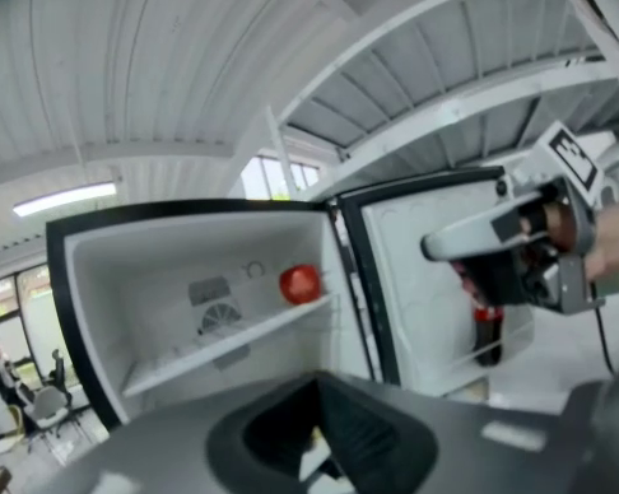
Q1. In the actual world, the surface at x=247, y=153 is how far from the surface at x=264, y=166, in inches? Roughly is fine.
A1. 103

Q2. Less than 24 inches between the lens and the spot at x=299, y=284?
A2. yes

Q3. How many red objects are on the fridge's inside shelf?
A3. Just one.

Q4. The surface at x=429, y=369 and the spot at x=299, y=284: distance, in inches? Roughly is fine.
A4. 13

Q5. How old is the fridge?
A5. Can't tell from the photo.

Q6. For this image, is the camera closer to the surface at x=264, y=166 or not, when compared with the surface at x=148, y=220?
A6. no

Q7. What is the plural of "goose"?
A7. Geese.

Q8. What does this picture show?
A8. An open fridge with a red object on its shelf and a bottle in its door, seen from a gripper's camera, with another gripper-like device at the right.

